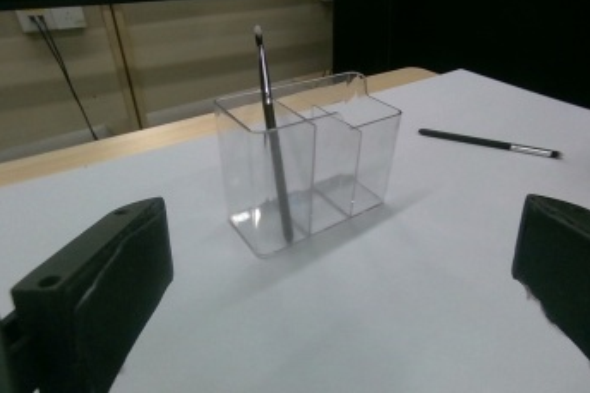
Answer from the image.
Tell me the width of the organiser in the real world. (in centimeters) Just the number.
13.2
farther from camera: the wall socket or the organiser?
wall socket
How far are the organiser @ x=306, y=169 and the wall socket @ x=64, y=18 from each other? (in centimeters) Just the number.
125.6
